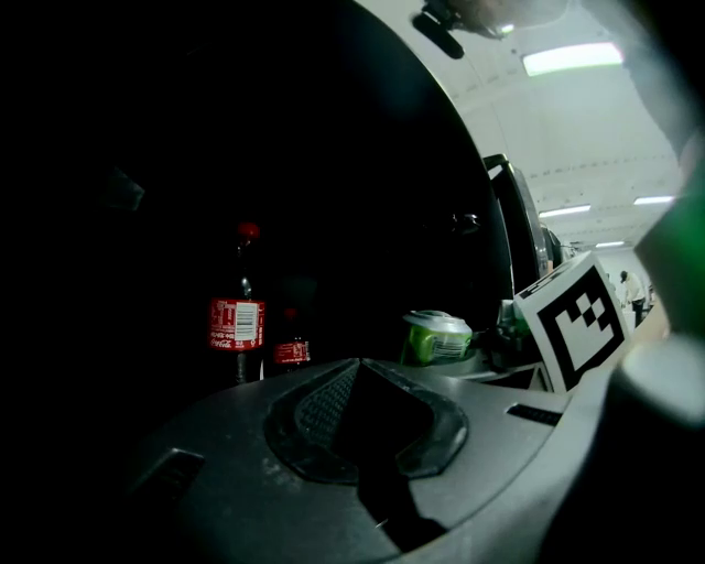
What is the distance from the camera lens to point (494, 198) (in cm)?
18.4

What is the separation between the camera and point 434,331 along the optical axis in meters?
0.110

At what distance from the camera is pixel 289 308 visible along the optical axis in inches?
10.60

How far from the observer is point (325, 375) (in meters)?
0.085

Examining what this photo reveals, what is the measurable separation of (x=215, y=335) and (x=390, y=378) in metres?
0.140

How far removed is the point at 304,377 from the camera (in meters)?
0.082

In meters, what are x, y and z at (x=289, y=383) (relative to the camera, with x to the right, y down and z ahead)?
(-0.033, 0.052, 0.073)

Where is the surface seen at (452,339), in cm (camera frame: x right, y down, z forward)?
(7.2, 4.4, 10.9)

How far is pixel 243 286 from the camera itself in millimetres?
139

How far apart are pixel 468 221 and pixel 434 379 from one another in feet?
0.670

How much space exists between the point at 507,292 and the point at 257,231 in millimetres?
313

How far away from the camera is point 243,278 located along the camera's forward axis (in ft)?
0.464

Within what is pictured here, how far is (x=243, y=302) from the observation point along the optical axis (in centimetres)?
12.8

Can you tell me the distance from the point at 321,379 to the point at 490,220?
0.893 ft

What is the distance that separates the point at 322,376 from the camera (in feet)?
0.273

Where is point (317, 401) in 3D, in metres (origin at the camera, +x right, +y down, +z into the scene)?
(-0.017, 0.057, 0.067)
